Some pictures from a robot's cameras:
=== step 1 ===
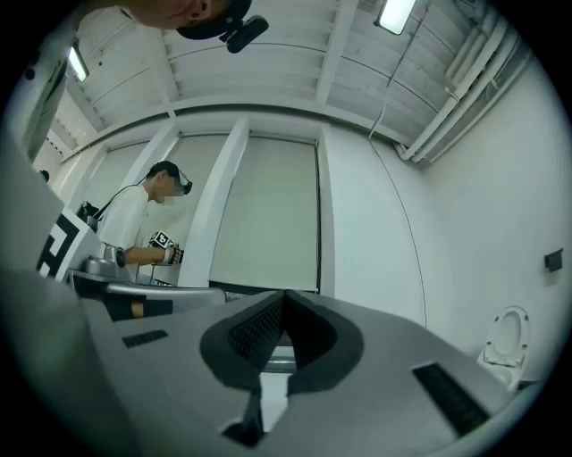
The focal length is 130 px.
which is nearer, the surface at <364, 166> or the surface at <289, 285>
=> I'd say the surface at <289, 285>.
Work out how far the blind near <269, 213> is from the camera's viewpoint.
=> That's 37.9 in.
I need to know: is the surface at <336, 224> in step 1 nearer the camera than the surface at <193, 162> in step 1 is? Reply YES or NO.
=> YES
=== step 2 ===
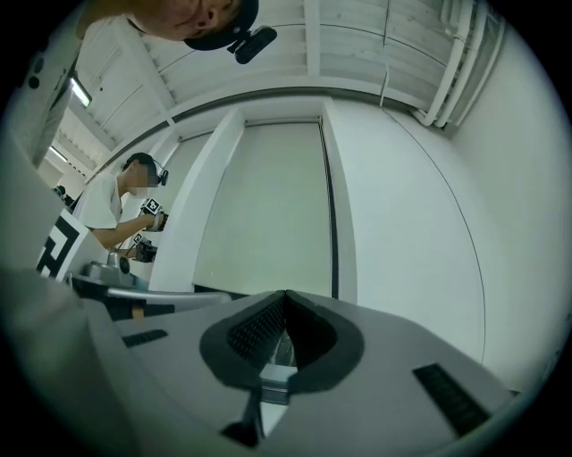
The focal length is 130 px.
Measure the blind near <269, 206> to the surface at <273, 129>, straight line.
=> Roughly 31.1 in in a straight line.
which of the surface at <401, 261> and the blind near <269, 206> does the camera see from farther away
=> Looks like the blind near <269, 206>.
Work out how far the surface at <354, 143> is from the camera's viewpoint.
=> Close to 24.7 in.
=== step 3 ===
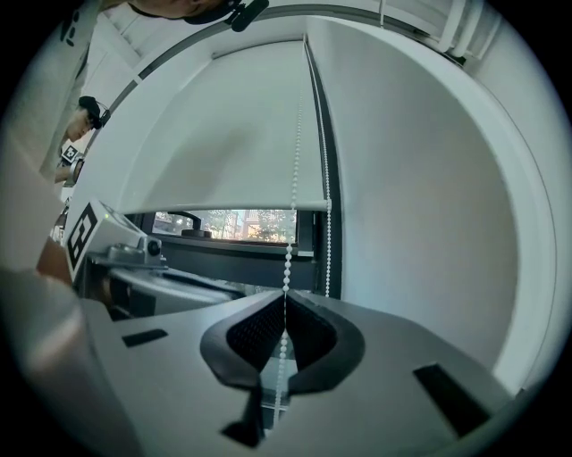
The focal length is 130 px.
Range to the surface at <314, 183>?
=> Approximately 9.5 in.
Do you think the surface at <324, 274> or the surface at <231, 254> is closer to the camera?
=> The nearer one is the surface at <324, 274>.
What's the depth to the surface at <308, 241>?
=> It's about 10.7 in away.
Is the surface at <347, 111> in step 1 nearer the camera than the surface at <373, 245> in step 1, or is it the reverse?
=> the surface at <373, 245> in step 1
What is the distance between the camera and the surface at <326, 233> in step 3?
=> Its depth is about 9.3 in.
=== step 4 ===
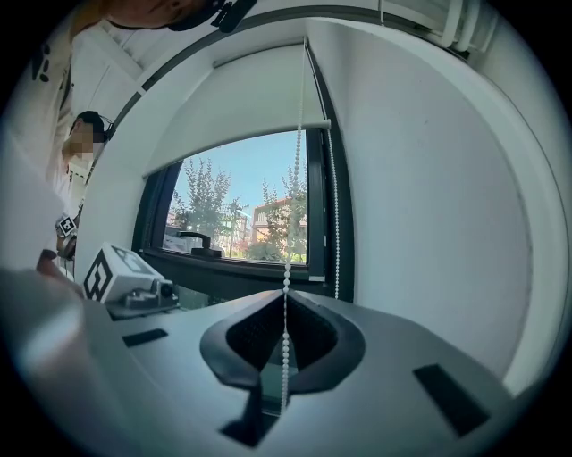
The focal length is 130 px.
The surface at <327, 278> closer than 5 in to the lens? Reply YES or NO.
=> NO
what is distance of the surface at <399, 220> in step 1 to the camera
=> Looks like 34.9 in.
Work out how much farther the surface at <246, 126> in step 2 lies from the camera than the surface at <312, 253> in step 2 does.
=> About 17.5 in further away.
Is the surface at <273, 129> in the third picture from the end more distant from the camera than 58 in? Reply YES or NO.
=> NO
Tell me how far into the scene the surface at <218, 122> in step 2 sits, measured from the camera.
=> The camera is 41.1 in from the surface at <218, 122> in step 2.
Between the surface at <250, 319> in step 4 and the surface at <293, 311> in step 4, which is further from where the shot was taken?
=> It's the surface at <293, 311> in step 4.
